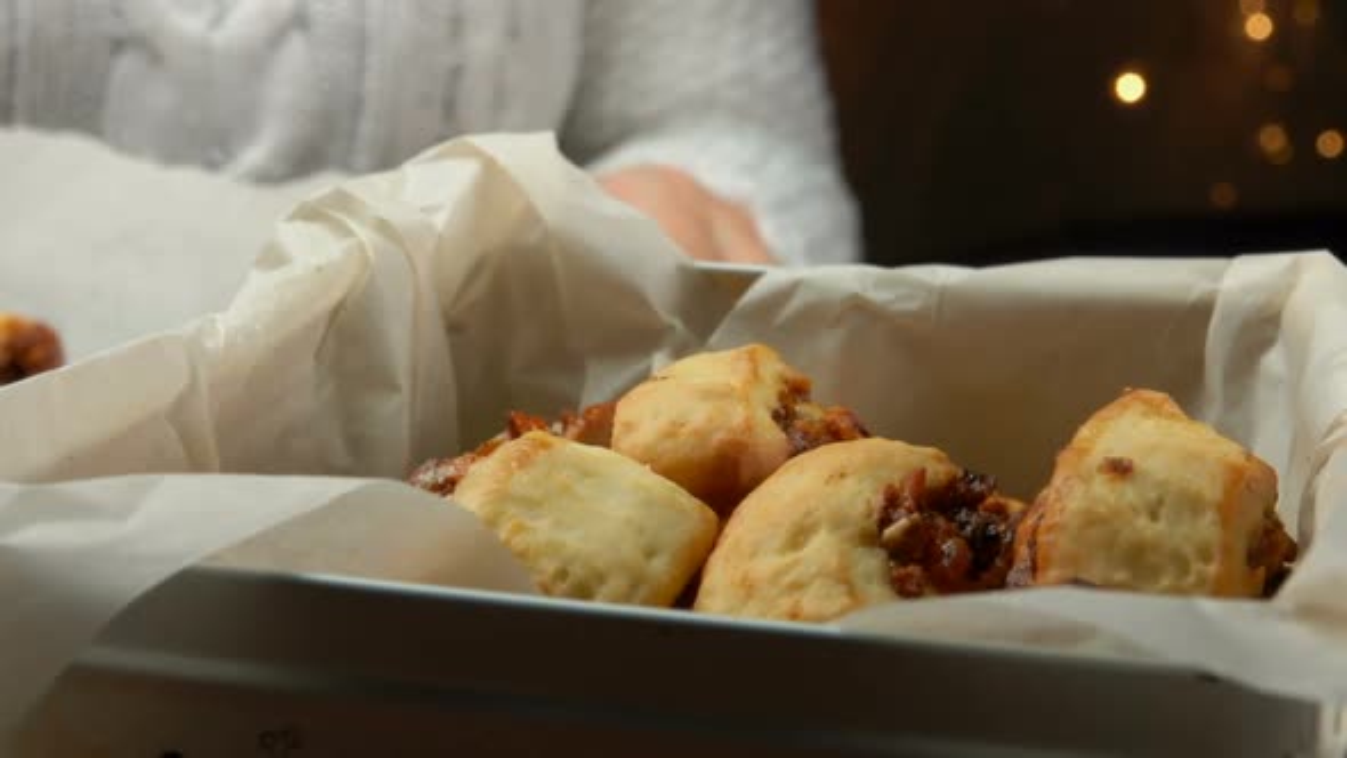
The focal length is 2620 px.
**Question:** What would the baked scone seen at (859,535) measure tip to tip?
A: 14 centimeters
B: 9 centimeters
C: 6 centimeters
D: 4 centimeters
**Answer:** C

